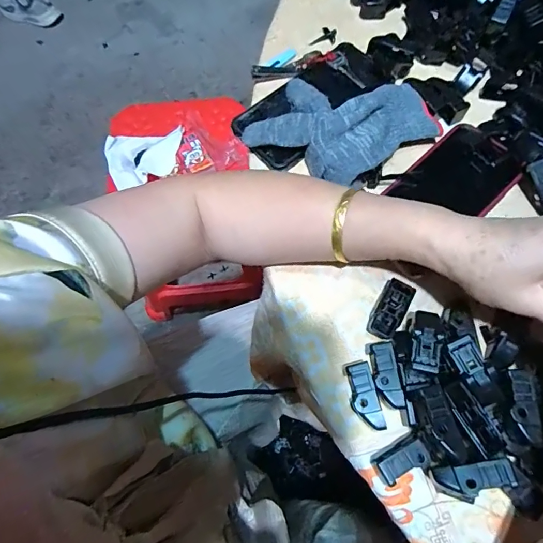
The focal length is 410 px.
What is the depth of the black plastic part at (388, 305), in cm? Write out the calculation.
Endpoints: (403, 282), (376, 336)
True span ≈ 4.9 cm
Span in the image = √((403 − 376)² + (336 − 282)²) = 60 px
Depth = focal length × true span / span in the image = 410 × 4.9 / 60 = 33.5 cm
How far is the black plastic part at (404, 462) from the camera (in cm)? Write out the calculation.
Endpoints: (380, 475), (426, 446)
True span ≈ 3.8 cm
Span in the image = √((426 − 380)² + (475 − 446)²) = 54 px
Depth = focal length × true span / span in the image = 410 × 3.8 / 54 = 28.9 cm
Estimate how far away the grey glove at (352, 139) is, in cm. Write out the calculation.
Endpoints: (244, 128), (436, 137)
True span ≈ 17.9 cm
Span in the image = √((436 − 244)² + (137 − 128)²) = 192 px
Depth = focal length × true span / span in the image = 410 × 17.9 / 192 = 38.2 cm
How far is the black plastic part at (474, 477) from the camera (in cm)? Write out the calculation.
Endpoints: (435, 485), (516, 474)
True span ≈ 5.3 cm
Span in the image = √((516 − 435)² + (485 − 474)²) = 82 px
Depth = focal length × true span / span in the image = 410 × 5.3 / 82 = 26.5 cm
